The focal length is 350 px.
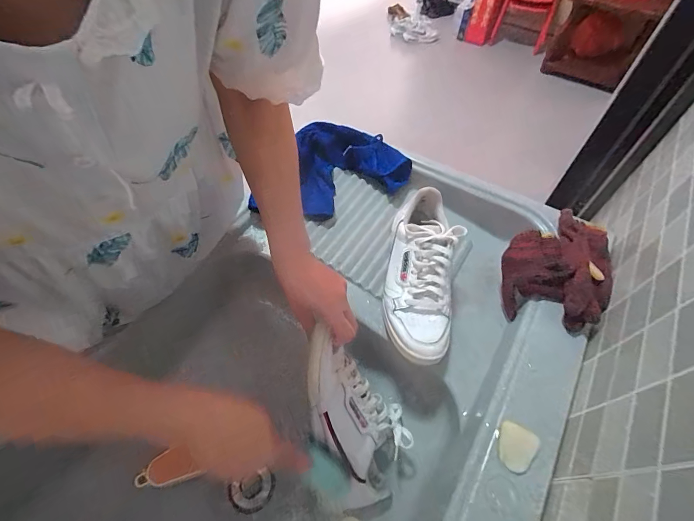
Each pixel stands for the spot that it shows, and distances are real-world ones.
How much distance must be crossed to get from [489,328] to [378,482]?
283 mm

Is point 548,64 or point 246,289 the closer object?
point 246,289

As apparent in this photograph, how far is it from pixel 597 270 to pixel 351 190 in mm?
408

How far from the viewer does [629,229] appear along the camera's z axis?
517mm

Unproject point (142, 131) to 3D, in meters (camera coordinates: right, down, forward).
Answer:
(-0.147, -0.093, 0.250)

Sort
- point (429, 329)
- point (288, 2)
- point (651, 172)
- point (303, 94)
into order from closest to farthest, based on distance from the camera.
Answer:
1. point (288, 2)
2. point (303, 94)
3. point (429, 329)
4. point (651, 172)

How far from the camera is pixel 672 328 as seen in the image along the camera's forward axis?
12.29 inches

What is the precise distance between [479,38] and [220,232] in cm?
228.7

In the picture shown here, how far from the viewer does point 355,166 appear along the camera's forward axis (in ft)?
2.210

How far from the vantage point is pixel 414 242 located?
0.506 meters

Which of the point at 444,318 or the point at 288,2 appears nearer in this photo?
the point at 288,2

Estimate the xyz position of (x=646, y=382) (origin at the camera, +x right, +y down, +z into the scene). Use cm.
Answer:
(26.3, 10.7, 31.0)

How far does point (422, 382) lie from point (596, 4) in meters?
2.162

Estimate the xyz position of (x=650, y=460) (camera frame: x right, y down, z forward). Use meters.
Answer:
(0.226, 0.149, 0.264)

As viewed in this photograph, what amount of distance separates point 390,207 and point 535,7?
201.1 cm

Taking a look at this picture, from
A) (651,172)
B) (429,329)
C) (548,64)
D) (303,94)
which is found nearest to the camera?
(303,94)

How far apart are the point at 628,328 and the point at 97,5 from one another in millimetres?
524

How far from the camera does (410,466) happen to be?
0.509 metres

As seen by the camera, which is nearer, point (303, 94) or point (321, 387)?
point (303, 94)

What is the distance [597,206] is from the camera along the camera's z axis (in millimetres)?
695

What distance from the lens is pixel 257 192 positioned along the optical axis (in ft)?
1.382

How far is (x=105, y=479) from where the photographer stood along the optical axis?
56.2 cm

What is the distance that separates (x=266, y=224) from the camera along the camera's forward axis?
429mm
